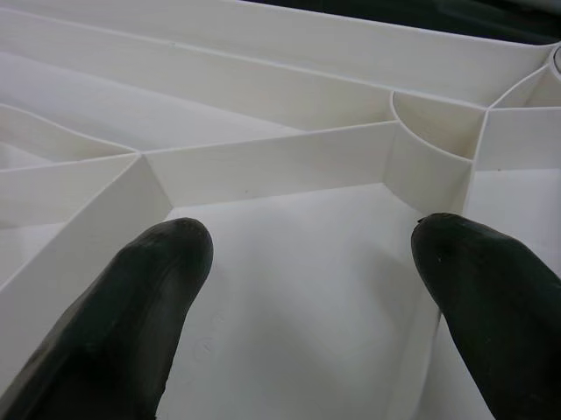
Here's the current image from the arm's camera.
how far away is point x=18, y=296 from the camera in this shot
A) 11.2 centimeters
B) 3.6 centimeters
C) 6.4 centimeters
D) 19.5 centimeters
=> A) 11.2 centimeters
In the actual world, point x=18, y=296 is how far from point x=507, y=247?
A) 3.0 centimeters
B) 1.4 centimeters
C) 13.5 centimeters
D) 6.4 centimeters
=> C) 13.5 centimeters
How far does the camera sit from point x=128, y=270?
A) 6.6 centimeters
B) 12.0 centimeters
=> A) 6.6 centimeters
Compare the depth of point x=529, y=206 and point x=507, y=247; which is closer to the camera?
A) point x=529, y=206
B) point x=507, y=247
=> B) point x=507, y=247
How much distance separates the camera from point x=373, y=90?
A) 16.3 centimeters
B) 5.8 centimeters
C) 9.7 centimeters
=> A) 16.3 centimeters
Tell me the distance from the viewpoint to point x=542, y=269.
A) 6.4 centimeters
B) 9.2 centimeters
=> A) 6.4 centimeters
From point x=373, y=90, how far is point x=542, y=269?
A) 11.8 centimeters
B) 7.1 centimeters
=> A) 11.8 centimeters
